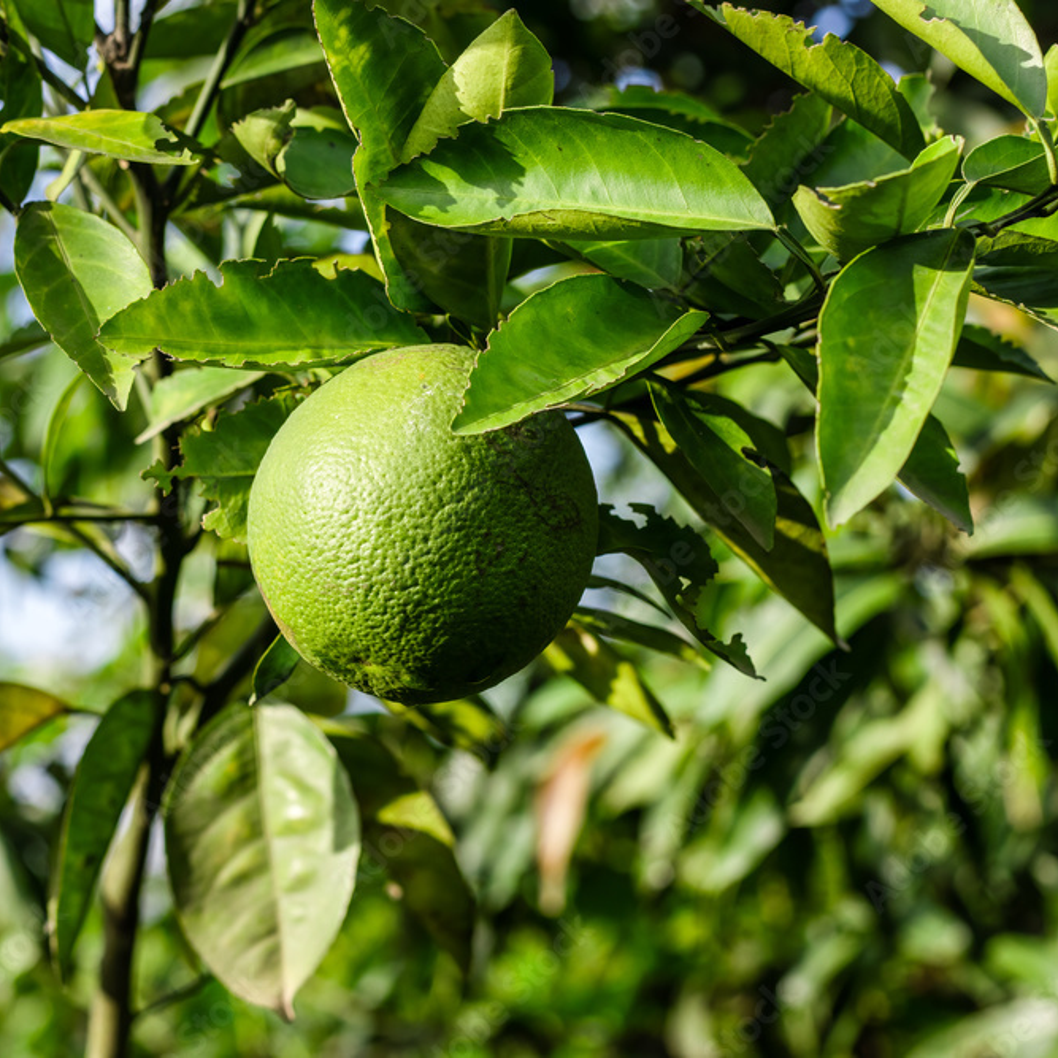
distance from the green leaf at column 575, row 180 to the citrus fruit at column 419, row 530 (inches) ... 3.1
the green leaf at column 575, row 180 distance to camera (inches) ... 13.6
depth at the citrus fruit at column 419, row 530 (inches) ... 13.8
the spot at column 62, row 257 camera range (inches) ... 15.5
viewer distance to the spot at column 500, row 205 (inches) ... 13.4
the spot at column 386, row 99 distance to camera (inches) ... 14.1
